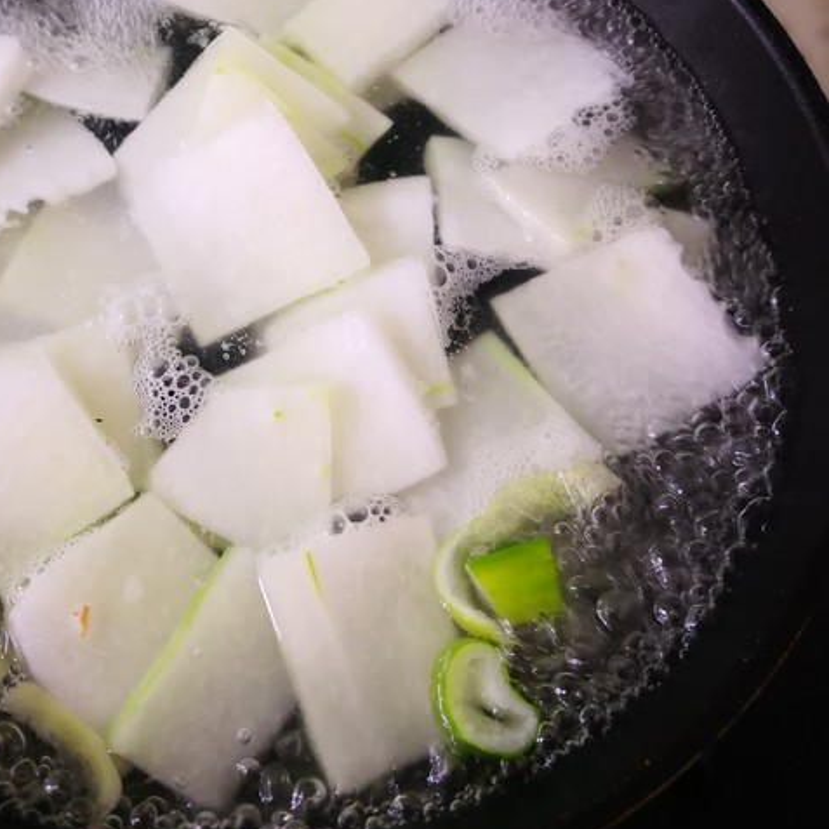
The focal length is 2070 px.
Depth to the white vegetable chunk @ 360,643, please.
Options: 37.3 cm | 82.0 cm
37.3 cm

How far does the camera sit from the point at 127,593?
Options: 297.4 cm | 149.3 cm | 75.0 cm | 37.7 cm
37.7 cm

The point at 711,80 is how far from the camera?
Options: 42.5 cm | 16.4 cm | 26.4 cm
42.5 cm

